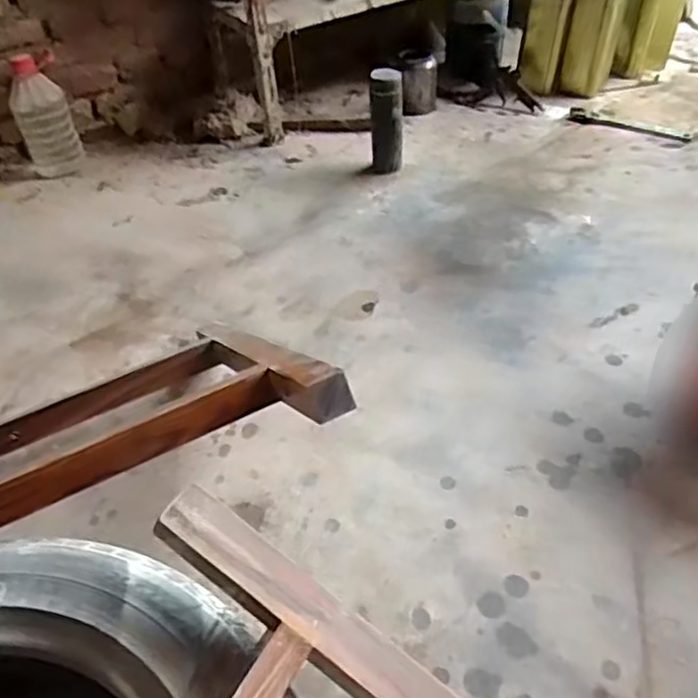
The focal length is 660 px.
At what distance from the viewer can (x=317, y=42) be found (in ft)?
6.30

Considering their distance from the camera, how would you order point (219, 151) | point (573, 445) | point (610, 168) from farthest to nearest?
point (219, 151), point (610, 168), point (573, 445)

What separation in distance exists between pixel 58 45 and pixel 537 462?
1.36m

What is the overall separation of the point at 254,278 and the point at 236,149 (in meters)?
0.53

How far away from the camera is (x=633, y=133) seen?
4.910 ft

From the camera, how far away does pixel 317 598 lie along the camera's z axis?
1.644 ft

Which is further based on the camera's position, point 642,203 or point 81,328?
point 642,203

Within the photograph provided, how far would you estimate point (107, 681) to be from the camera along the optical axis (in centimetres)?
52.7

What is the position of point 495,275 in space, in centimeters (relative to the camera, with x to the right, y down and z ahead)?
(25.8, -12.9, 116.1)

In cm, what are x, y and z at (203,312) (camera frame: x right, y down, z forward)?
(-25.2, -6.3, 114.6)

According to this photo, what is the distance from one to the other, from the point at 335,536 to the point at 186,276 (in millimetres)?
597

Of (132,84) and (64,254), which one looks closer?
(64,254)

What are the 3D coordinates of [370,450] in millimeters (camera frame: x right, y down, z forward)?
(30, 138, 897)

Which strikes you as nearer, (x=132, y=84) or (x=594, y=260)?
(x=594, y=260)

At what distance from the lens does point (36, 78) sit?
1405mm

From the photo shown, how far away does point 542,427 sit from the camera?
3.005ft

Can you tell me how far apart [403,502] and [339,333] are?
1.098ft

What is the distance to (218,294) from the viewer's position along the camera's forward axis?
1.17 metres

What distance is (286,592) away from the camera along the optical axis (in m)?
0.49

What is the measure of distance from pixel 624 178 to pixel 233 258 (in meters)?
0.82

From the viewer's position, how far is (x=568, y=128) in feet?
4.99

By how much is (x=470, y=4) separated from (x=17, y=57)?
3.514 ft

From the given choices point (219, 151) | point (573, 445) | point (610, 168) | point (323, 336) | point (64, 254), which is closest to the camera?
point (573, 445)
